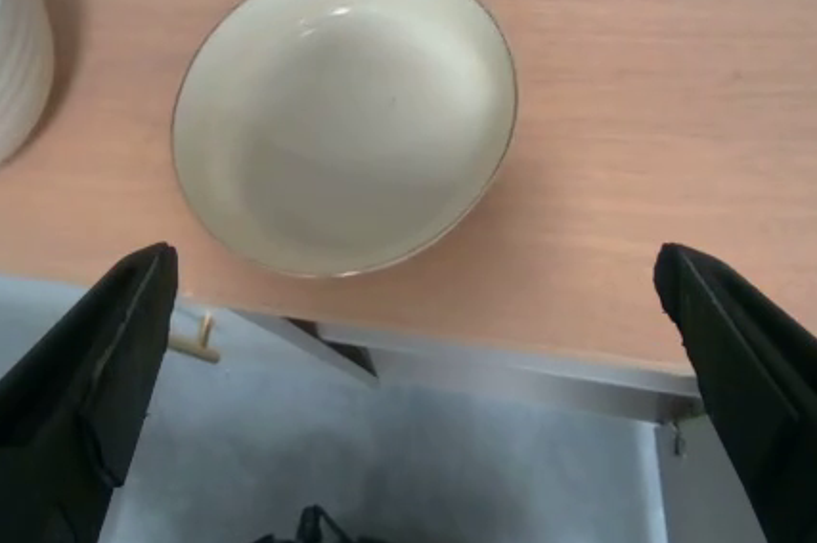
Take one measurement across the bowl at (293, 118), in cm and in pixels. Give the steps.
Physical size ≈ 14.2 cm
Edges: (173, 118), (513, 118)
Size in the image = 513 - 173 = 340 px
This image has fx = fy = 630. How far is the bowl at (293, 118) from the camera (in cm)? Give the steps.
Distance = focal length · physical size / size in the image = 630 · 14.2 / 340 = 26.3 cm
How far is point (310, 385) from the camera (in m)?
1.015
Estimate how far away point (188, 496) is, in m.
1.018
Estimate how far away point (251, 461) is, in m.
1.008
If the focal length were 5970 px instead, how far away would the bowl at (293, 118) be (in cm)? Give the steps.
Distance = focal length · physical size / size in the image = 5970 · 14.2 / 340 = 249.3 cm
